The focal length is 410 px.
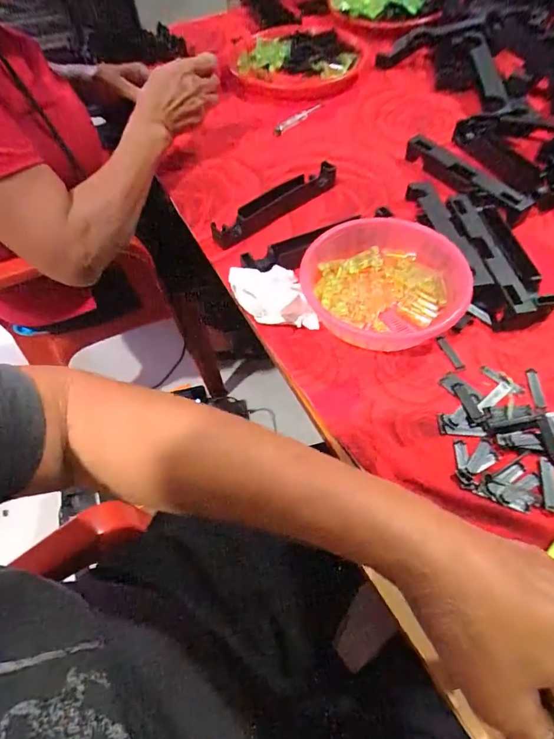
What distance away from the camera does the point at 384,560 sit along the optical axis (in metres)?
0.188

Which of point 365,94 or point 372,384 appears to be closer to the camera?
point 372,384

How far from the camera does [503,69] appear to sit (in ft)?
2.320

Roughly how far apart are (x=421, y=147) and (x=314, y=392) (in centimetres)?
39.9

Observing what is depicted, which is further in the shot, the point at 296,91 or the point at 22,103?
the point at 296,91

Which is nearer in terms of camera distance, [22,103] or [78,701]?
[78,701]

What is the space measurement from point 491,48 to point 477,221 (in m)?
0.458

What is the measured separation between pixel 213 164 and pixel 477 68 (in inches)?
19.23

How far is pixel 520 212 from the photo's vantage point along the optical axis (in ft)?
1.688

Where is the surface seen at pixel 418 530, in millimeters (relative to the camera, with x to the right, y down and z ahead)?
(65, 74, 191)

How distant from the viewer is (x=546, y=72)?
2.297 ft

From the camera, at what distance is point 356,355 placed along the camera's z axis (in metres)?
0.422

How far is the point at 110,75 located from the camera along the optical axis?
2.102 ft

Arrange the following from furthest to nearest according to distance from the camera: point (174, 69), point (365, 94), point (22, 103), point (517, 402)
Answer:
point (365, 94), point (174, 69), point (22, 103), point (517, 402)

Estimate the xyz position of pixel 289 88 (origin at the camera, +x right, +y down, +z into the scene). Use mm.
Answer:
(22, -506, 745)

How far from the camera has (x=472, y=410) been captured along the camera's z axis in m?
0.390

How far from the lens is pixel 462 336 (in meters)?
0.435

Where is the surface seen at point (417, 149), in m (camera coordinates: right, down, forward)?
(0.195, -0.306, 0.575)

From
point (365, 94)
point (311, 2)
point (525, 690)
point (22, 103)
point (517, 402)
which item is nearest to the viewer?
point (525, 690)

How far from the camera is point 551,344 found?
42.6cm

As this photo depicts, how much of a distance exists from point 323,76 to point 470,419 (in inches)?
27.34

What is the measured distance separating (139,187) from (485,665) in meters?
0.563

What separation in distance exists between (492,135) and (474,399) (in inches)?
18.19
